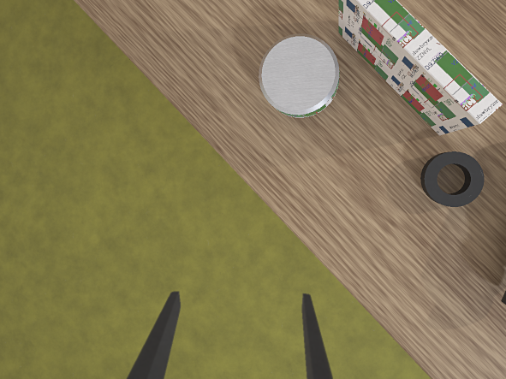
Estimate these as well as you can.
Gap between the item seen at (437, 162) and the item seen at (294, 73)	12 centimeters
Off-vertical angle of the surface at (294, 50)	90°
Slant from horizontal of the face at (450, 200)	0°
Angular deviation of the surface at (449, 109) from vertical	0°
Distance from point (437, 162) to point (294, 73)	17 centimeters
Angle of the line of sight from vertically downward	13°
